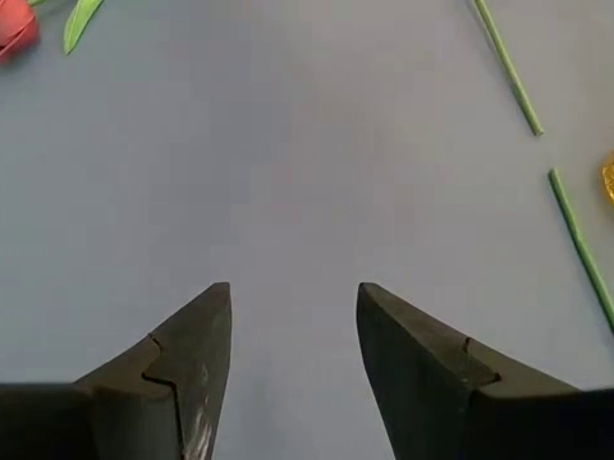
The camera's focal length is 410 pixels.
[request] Which side of the photo is the green stem at (604, 298) on, left or right? Format: JSON
[reply] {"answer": "right"}
[request] If the leaf at (78, 24) were in the middle of the frame, which direction, right or left, would the camera turn to put the green stem at (604, 298) there instead? Format: JSON
[reply] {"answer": "right"}
[request] If a grasp were aimed at the exact centre of this view, on which side of the leaf at (78, 24) would the gripper close, left or right? Format: JSON
[reply] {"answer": "right"}
